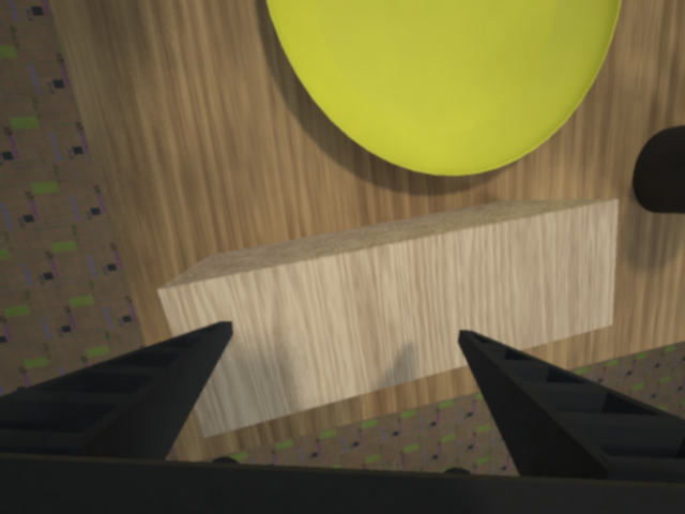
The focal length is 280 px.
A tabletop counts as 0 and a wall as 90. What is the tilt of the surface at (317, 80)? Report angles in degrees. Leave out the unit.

32

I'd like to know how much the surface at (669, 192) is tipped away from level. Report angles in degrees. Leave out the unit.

90

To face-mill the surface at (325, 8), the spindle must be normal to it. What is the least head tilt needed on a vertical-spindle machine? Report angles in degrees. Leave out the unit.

0

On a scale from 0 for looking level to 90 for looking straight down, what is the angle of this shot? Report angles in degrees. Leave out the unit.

75

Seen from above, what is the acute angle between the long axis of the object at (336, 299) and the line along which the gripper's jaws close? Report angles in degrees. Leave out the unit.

11

